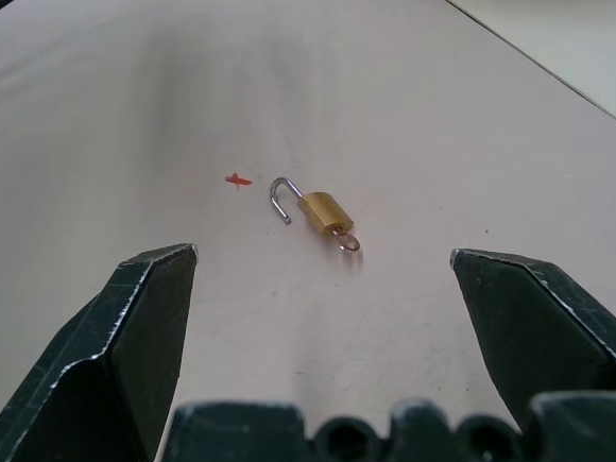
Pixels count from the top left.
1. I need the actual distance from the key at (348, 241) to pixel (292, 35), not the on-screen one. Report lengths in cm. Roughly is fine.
19 cm
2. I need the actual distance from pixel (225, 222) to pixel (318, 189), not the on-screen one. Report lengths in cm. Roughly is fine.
6 cm
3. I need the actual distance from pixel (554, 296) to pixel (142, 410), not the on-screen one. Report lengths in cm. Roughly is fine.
7 cm
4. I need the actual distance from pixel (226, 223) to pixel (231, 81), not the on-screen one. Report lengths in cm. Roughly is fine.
12 cm
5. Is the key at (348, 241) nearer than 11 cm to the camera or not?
no
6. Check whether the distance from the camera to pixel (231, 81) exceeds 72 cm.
no
